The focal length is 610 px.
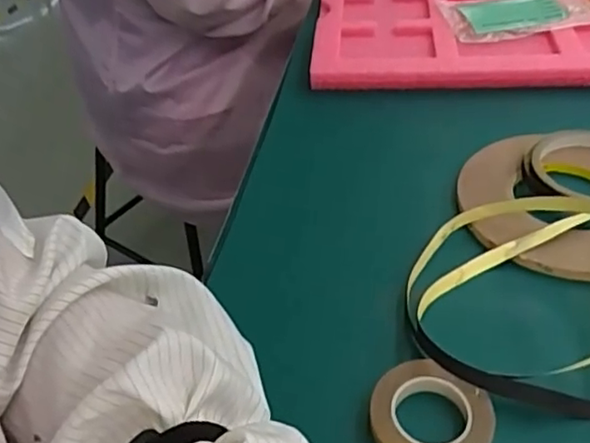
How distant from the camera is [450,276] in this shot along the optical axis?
395 millimetres

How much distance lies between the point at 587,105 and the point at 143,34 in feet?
2.067

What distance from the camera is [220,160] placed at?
3.133 ft

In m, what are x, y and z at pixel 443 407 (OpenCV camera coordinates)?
(0.082, 0.102, 0.339)

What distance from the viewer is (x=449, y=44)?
24.05 inches

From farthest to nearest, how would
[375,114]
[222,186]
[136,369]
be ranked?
1. [222,186]
2. [375,114]
3. [136,369]

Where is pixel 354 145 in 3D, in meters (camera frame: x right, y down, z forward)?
(0.057, -0.072, 0.582)

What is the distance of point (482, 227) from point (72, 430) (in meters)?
0.292

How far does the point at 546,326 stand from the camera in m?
0.385

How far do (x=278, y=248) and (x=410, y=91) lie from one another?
0.226 m

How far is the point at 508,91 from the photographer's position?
1.852 ft

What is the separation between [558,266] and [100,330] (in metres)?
0.285

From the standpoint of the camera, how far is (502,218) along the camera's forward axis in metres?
0.425

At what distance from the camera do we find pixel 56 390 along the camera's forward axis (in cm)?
29.1

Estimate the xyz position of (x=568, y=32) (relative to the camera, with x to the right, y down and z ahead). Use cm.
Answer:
(26.2, -18.1, 59.2)

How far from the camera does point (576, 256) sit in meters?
0.402

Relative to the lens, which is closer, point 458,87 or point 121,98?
point 458,87

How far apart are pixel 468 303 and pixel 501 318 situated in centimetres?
2.1

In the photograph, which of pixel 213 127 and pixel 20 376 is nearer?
pixel 20 376

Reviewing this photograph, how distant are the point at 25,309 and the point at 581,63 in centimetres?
49.9

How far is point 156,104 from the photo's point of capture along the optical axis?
918mm

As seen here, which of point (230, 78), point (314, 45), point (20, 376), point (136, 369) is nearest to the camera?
point (136, 369)

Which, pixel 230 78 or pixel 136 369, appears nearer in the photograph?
pixel 136 369
